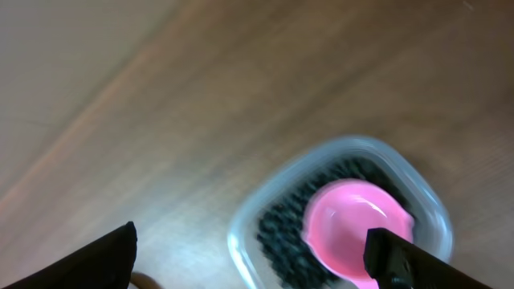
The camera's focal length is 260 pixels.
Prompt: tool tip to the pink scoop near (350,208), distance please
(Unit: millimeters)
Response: 152

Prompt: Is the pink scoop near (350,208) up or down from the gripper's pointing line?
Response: down

